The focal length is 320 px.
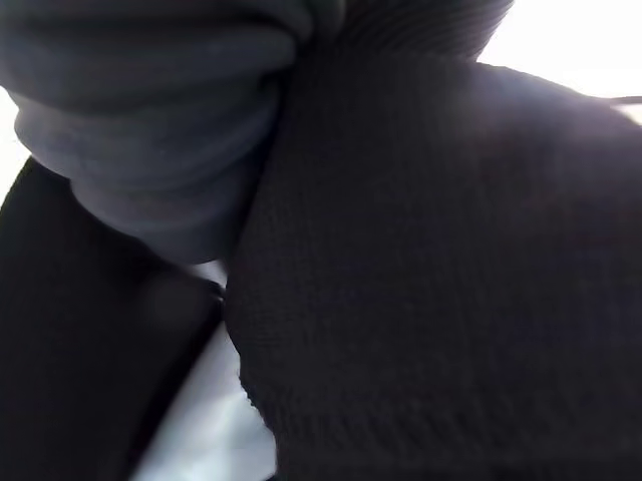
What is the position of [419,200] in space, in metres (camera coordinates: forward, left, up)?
(0.047, -0.017, 0.008)

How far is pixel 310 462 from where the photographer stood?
0.160 feet

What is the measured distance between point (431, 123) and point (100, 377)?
0.407 feet

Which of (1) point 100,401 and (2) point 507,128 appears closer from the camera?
(2) point 507,128

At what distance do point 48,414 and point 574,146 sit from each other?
150 millimetres

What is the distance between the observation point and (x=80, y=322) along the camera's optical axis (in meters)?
0.10

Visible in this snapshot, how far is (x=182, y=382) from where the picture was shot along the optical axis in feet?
0.39

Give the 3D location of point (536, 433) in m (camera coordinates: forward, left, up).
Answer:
(0.047, -0.034, -0.027)

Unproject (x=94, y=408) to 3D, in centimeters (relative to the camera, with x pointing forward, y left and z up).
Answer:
(10.7, 7.1, -5.2)

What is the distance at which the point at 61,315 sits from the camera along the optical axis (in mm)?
103

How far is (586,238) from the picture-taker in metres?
0.04

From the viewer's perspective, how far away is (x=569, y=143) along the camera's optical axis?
5.3 centimetres

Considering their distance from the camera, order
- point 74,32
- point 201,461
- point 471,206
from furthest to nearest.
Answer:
point 201,461, point 471,206, point 74,32

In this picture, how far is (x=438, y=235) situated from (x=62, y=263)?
0.372 ft

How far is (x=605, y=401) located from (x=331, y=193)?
0.05 m

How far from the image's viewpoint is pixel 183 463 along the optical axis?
0.341ft

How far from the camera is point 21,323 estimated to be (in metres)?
0.10

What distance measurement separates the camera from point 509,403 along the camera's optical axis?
0.05 meters

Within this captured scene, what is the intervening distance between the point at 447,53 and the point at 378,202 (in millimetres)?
27

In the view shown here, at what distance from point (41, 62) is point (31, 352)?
0.10m

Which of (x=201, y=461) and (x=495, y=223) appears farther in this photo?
(x=201, y=461)

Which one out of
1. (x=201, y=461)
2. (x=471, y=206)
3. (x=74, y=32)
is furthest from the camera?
(x=201, y=461)
